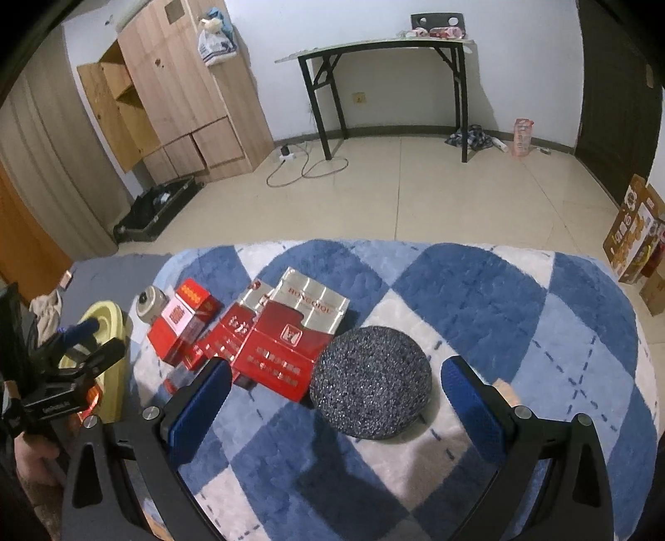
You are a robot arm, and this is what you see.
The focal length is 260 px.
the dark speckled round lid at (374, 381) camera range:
133 mm
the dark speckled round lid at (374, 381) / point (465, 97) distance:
1362 mm
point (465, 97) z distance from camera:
879 mm
